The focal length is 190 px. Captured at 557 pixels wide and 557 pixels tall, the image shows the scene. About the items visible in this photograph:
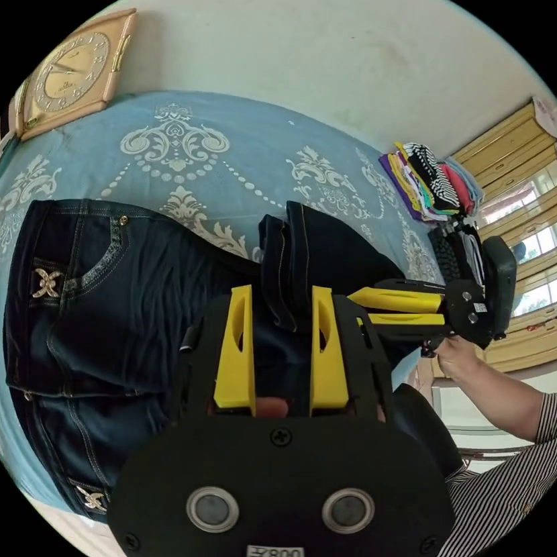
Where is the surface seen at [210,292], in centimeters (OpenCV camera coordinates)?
(-7.7, 1.5, 20.5)

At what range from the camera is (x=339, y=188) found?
0.46 m

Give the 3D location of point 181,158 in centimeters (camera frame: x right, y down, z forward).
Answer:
(-17.7, -22.3, 28.4)

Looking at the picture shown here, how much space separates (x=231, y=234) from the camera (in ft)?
0.91

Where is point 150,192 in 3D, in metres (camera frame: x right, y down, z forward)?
(-0.198, -0.138, 0.240)

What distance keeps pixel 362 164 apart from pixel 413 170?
0.28m

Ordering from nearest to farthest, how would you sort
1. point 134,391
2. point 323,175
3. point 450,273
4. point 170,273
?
point 134,391, point 170,273, point 323,175, point 450,273

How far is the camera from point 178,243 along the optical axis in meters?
0.21

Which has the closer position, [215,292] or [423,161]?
[215,292]

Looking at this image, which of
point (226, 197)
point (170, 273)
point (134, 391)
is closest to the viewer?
point (134, 391)

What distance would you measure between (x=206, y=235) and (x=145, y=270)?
0.332ft

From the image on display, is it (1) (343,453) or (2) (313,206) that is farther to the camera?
(2) (313,206)

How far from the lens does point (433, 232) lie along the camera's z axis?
701 millimetres

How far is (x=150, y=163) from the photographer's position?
254mm

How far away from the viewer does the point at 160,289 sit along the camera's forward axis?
0.18m

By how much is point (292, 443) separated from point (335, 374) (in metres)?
0.03

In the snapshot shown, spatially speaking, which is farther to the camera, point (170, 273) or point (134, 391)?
point (170, 273)

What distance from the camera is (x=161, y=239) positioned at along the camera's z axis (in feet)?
0.68

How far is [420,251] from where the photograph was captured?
59.3 cm

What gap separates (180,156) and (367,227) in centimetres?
45.5

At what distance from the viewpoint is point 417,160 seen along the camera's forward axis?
0.60 meters

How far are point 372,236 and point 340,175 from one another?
0.686 feet

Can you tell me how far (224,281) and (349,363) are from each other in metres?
0.18
